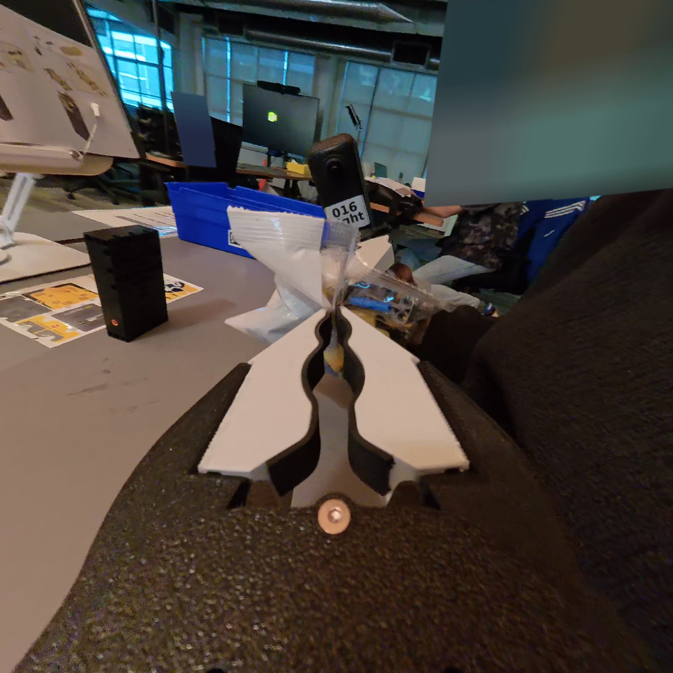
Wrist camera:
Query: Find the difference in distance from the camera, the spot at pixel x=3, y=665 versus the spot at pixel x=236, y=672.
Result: 7.7cm.
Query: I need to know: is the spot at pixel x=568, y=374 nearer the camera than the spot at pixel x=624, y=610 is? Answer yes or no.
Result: No.
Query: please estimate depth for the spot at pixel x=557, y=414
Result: 17.2cm.
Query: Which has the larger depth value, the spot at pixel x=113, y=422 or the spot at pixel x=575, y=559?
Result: The spot at pixel x=113, y=422.
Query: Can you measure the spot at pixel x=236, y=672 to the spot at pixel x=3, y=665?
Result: 16.8cm.
